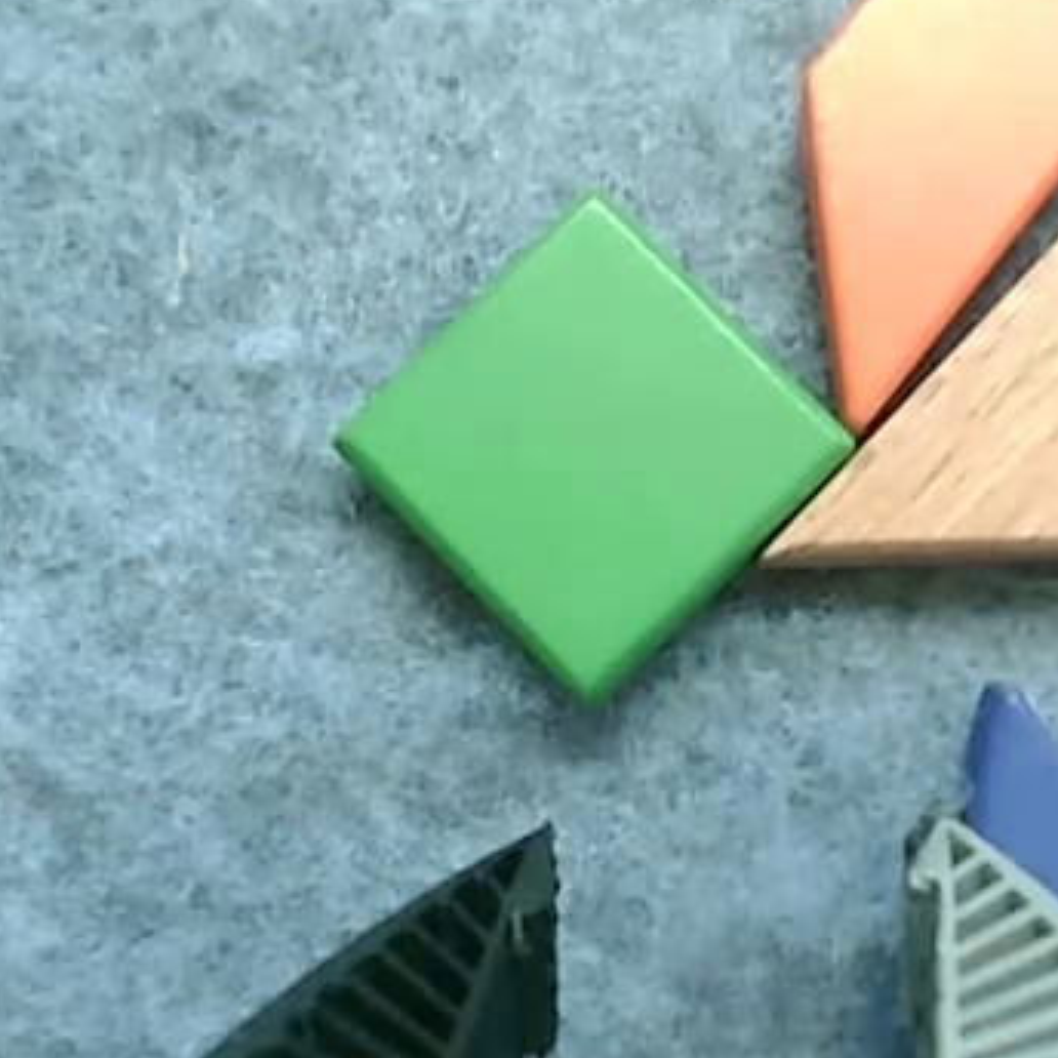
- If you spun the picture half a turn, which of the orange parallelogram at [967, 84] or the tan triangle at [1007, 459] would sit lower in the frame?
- the orange parallelogram
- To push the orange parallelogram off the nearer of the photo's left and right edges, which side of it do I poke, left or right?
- left
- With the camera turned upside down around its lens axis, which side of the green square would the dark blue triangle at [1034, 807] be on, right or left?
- left
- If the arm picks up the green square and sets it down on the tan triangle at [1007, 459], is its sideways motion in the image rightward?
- yes
